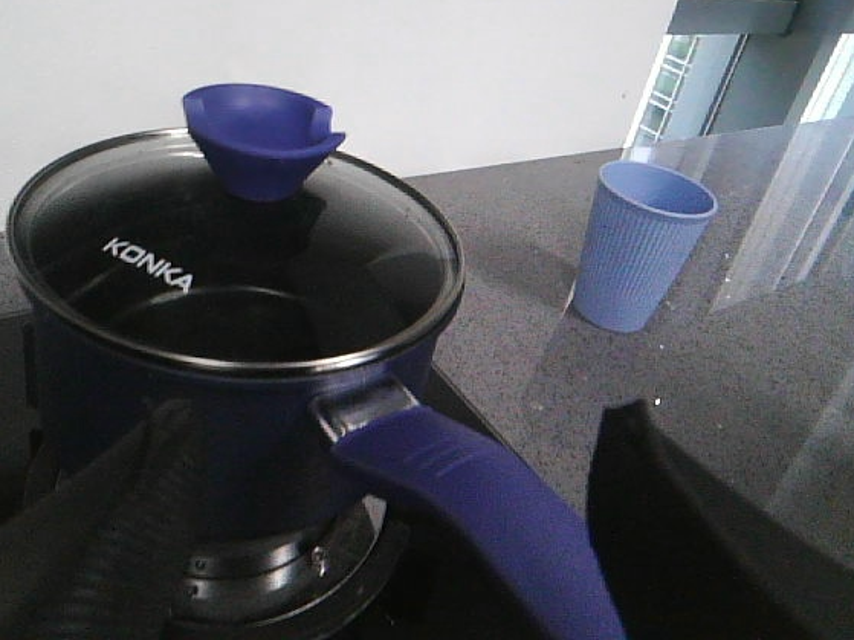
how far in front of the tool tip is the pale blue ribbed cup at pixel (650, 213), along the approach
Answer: Approx. 14.1 in
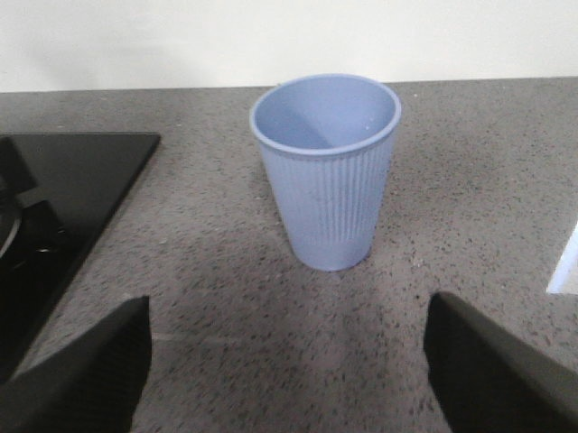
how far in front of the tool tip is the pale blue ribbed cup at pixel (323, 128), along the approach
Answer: Approx. 7.2 in
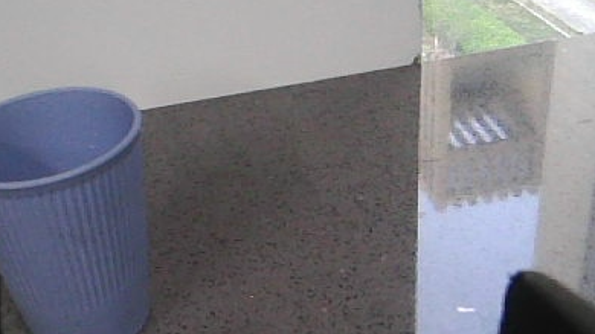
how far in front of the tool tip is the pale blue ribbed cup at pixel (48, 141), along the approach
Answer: Approx. 9.0 in
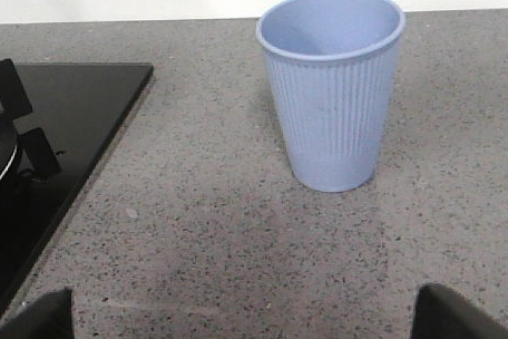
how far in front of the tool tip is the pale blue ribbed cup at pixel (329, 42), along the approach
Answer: Approx. 10.0 in
